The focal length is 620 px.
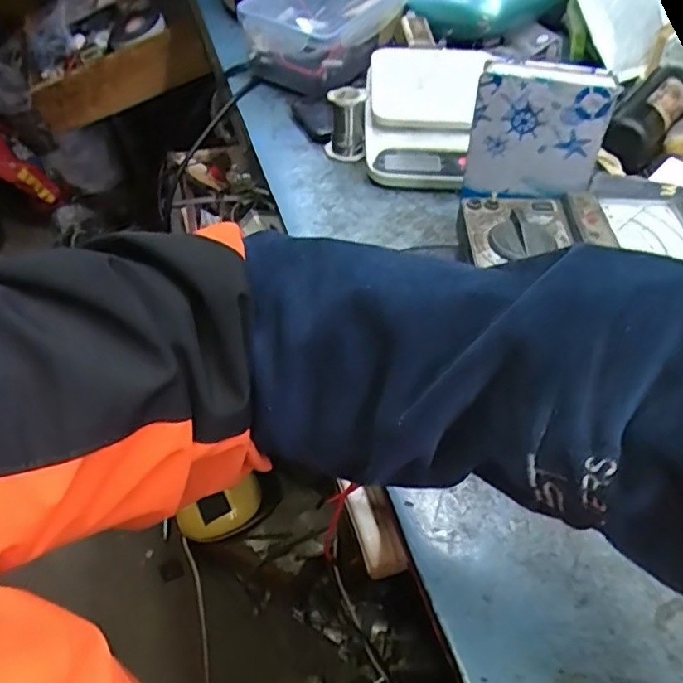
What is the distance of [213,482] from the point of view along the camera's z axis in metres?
0.281

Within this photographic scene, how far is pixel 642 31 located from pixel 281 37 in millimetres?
408

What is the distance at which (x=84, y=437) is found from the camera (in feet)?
0.643

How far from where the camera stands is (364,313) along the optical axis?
236 mm

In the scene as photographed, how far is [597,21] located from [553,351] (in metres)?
0.676

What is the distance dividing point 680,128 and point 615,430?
550mm

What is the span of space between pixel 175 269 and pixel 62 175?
60.29 inches

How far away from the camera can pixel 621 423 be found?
189 millimetres

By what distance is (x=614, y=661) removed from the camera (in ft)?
1.074

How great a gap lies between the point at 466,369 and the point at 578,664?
0.210m

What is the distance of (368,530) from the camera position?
0.410 meters

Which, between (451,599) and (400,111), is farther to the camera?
(400,111)

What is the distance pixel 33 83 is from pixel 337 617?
3.330 feet

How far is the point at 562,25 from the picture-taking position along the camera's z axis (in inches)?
31.83

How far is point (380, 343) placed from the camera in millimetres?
233

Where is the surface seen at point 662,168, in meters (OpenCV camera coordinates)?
(0.294, -0.158, 0.571)

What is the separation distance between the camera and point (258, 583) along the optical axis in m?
1.146

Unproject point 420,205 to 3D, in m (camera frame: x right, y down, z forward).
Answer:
(0.075, -0.128, 0.588)

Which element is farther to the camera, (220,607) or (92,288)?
(220,607)

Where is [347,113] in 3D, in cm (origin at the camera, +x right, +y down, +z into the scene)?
(0.6, -21.9, 60.0)

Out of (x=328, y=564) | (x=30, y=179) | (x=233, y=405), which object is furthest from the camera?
(x=30, y=179)

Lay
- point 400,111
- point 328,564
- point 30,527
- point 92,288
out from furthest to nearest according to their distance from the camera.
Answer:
point 328,564, point 400,111, point 92,288, point 30,527
